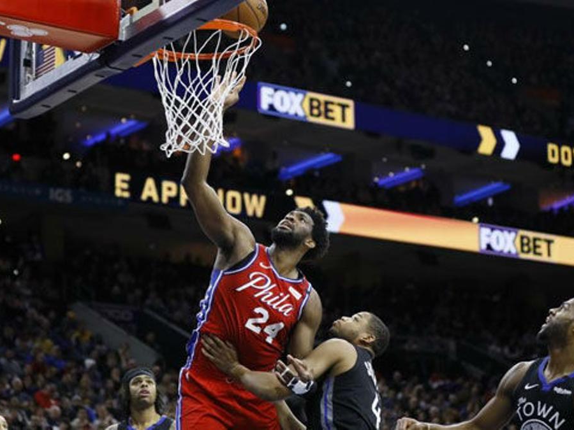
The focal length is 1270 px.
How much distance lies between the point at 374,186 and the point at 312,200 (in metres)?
3.29

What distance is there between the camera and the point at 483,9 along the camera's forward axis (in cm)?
3925

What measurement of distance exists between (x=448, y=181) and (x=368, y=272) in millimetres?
3863

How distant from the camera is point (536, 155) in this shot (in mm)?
28219

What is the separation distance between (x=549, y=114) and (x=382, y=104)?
557 cm

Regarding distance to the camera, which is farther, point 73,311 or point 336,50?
point 336,50

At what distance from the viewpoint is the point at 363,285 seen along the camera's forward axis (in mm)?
30850

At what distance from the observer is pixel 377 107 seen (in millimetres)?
27101

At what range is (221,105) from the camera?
6970 mm

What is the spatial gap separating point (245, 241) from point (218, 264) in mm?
204

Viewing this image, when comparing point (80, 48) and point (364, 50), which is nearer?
point (80, 48)

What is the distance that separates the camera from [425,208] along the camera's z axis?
93.0ft

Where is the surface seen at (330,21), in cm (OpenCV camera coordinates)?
(110, -494, 3250)

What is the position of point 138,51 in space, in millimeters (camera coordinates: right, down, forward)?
(-787, -863, 6694)

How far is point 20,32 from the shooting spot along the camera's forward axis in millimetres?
6842

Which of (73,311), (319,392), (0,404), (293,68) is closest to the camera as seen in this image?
(319,392)

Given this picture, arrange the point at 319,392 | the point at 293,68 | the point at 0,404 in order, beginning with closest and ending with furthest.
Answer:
1. the point at 319,392
2. the point at 0,404
3. the point at 293,68

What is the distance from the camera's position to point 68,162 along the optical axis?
2479 cm

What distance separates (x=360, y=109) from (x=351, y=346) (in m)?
20.3

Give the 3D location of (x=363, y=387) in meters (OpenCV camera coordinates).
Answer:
(0.39, 0.88, 6.47)

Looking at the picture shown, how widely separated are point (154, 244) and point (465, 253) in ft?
25.1

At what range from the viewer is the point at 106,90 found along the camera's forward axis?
87.9 feet
